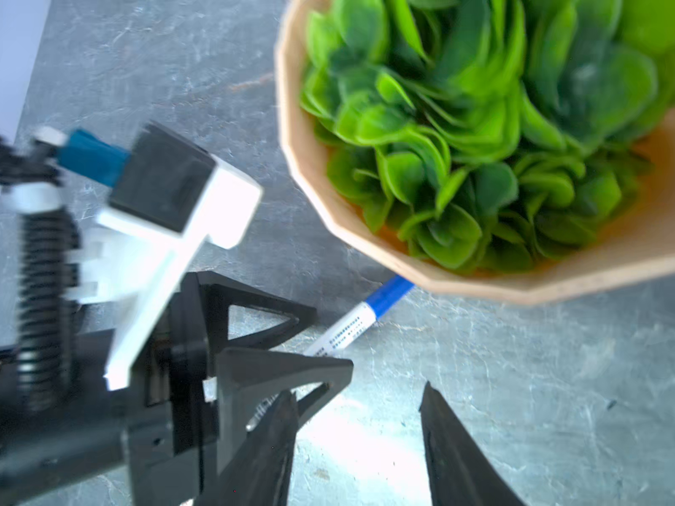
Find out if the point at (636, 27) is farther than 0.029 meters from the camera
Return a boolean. true
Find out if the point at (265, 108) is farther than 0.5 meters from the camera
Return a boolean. false
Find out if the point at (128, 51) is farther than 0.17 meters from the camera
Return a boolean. true
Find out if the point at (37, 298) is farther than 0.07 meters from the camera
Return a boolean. true
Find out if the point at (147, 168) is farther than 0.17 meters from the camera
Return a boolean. false
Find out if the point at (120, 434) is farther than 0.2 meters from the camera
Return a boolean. false
